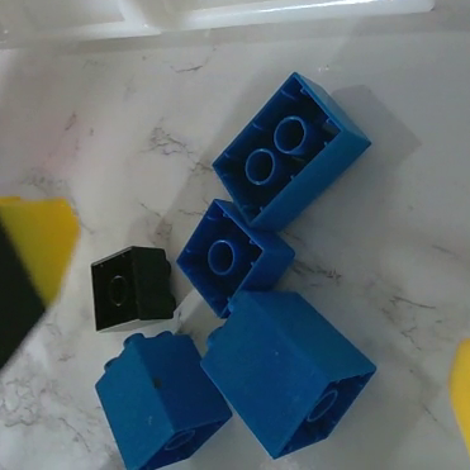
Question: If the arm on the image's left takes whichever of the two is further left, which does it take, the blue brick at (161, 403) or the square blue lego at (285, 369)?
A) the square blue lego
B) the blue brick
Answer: B) the blue brick

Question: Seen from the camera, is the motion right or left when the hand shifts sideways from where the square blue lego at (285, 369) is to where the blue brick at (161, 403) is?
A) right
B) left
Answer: B) left

